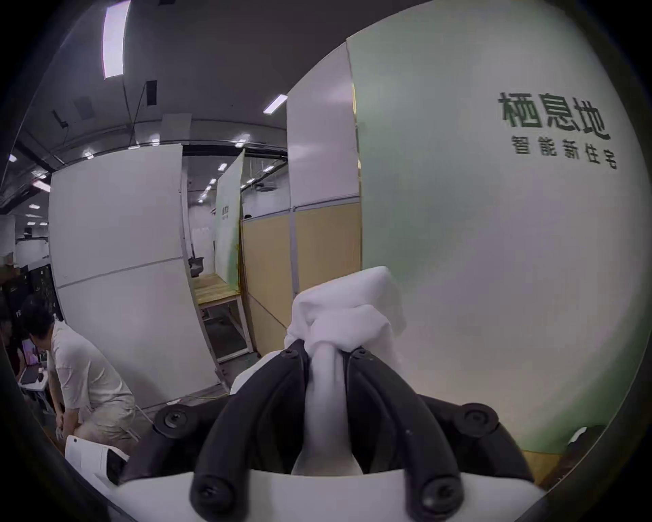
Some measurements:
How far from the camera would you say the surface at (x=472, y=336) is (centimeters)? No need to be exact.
35
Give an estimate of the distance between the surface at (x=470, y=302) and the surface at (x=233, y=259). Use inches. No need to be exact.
73
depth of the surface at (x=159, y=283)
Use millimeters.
966
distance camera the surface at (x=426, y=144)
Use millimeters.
371
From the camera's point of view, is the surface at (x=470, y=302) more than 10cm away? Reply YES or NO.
YES.
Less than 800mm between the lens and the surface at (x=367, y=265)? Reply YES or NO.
YES.
